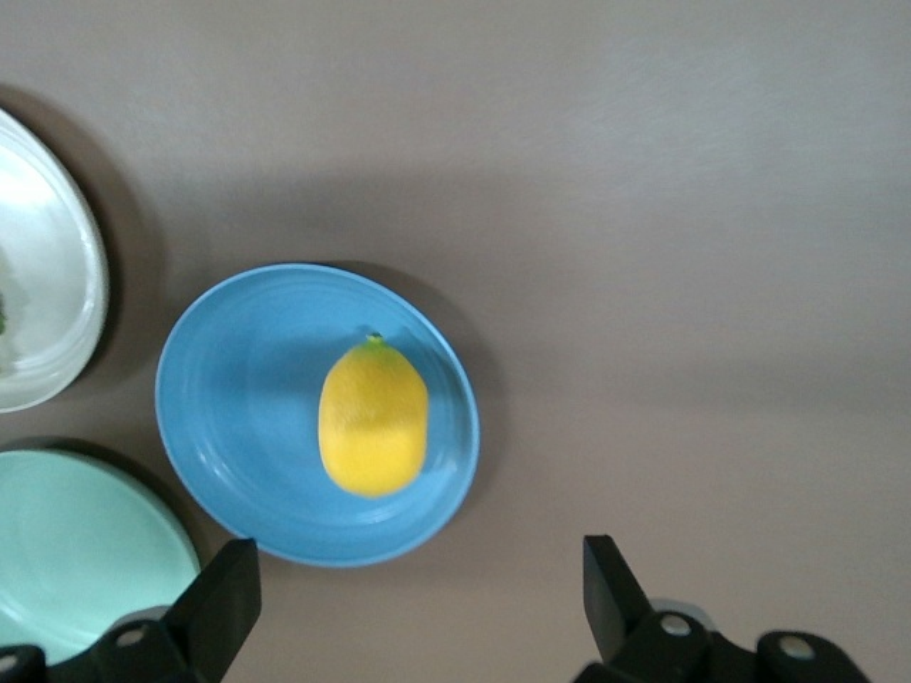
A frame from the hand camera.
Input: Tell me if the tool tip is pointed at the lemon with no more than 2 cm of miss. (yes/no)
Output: no
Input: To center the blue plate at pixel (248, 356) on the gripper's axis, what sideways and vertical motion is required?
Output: Move 12.1 cm to the left and 3.0 cm up.
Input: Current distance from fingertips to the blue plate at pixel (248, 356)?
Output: approx 22.8 cm
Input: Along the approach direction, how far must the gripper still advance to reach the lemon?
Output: About 12.3 cm along the axis.
